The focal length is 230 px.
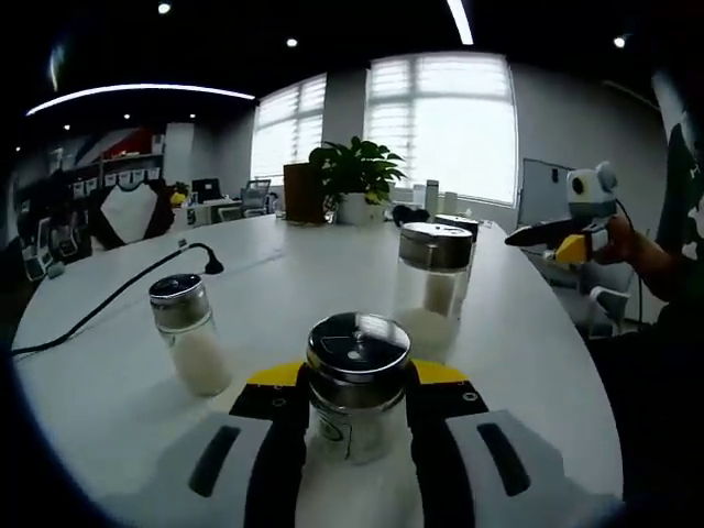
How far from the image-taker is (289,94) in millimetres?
2837

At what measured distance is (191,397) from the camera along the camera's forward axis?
0.12 meters

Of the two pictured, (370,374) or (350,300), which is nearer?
(370,374)

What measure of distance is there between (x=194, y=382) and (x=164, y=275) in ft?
1.07

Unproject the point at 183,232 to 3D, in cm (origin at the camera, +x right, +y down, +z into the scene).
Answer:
(-68.5, -11.3, 70.2)

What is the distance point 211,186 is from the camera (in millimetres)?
2507

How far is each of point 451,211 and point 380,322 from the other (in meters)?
1.06

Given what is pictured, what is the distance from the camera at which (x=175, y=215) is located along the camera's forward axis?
6.144ft

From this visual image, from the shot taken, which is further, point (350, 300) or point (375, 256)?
point (375, 256)

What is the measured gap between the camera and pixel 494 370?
173 millimetres

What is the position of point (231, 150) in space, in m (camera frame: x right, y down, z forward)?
(-2.552, -2.226, 3.712)

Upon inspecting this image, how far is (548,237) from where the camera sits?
0.788 ft

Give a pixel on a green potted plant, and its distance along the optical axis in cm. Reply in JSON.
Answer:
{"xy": [358, 182], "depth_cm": 85.3}

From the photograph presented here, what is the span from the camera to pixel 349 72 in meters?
2.23

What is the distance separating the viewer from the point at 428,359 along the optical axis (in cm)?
16.6

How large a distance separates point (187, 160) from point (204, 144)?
0.56 meters

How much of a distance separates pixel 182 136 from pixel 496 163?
5.27 meters

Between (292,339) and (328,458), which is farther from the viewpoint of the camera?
(292,339)

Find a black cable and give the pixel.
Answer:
[111,298]
